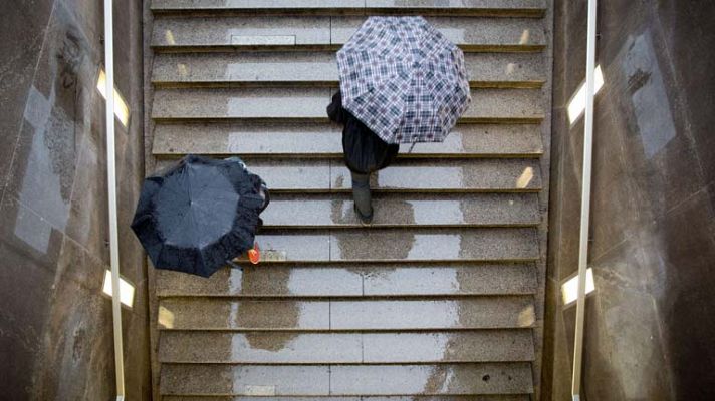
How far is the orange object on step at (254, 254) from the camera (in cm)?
629.7
